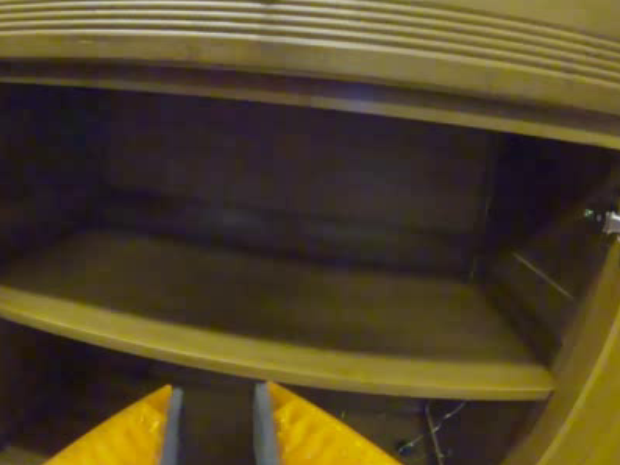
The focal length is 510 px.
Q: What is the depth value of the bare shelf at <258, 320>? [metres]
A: 0.389
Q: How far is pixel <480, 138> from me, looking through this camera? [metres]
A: 0.572
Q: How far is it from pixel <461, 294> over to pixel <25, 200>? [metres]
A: 0.450
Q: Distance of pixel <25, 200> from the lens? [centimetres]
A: 41.1
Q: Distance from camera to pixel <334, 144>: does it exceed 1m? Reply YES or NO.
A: NO
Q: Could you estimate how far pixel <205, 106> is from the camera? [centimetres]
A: 57.8
